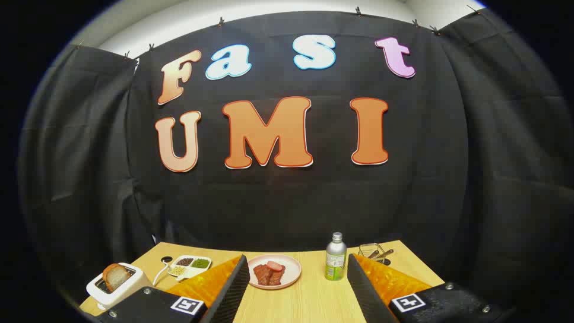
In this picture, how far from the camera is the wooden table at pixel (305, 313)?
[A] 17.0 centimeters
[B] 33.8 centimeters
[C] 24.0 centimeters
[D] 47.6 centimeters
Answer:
[B]
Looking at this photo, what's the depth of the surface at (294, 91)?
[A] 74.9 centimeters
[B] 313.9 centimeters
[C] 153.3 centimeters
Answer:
[A]
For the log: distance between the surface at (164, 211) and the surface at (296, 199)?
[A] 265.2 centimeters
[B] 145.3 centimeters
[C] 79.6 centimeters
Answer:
[C]
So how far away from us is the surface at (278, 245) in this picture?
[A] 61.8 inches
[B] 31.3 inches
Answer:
[B]
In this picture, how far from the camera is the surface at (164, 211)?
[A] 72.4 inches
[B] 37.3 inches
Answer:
[B]
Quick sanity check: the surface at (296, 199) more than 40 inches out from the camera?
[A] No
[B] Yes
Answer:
[A]
